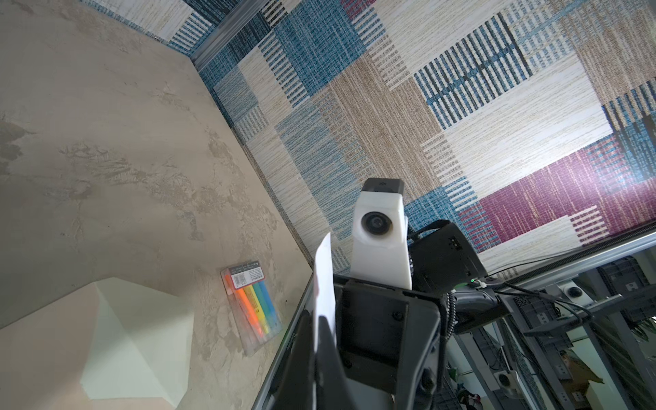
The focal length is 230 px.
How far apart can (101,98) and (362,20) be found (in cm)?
60.3

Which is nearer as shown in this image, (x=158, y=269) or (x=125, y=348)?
(x=125, y=348)

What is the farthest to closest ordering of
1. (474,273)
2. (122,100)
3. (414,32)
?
1. (414,32)
2. (122,100)
3. (474,273)

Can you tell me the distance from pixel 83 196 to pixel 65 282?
0.331ft

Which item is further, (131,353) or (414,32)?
(414,32)

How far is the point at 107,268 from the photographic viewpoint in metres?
0.268

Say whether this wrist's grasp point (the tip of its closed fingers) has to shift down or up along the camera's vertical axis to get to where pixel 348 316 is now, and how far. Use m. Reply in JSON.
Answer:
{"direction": "down", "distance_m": 0.035}

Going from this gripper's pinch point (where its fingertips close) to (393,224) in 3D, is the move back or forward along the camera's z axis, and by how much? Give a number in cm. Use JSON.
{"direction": "forward", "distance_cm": 6.8}

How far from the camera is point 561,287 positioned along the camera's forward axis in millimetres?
592

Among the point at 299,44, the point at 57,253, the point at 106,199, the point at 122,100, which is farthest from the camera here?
the point at 299,44

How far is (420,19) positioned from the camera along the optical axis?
1.887ft

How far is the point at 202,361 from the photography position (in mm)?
310

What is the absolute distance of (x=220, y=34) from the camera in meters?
0.693

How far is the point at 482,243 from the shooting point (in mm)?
636

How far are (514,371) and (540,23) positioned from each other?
0.723 metres

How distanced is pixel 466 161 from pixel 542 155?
0.540ft

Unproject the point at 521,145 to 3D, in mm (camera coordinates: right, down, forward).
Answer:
(514, -123, 570)

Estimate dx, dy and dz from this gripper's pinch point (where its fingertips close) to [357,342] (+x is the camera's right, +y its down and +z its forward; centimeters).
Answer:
(3.4, 5.4, 8.4)

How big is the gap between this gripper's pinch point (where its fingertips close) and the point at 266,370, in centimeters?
38.1

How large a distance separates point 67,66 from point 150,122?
4.76 inches

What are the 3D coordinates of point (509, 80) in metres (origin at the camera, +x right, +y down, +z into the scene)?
(0.470, -0.265, 0.551)

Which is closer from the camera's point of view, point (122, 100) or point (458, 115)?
point (122, 100)

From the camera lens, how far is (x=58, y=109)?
11.96 inches

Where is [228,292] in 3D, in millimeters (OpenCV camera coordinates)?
(-149, 153, 398)

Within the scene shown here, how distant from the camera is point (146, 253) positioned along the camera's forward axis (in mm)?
313

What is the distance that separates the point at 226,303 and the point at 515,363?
2.068 ft

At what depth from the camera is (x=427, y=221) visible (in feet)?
2.162
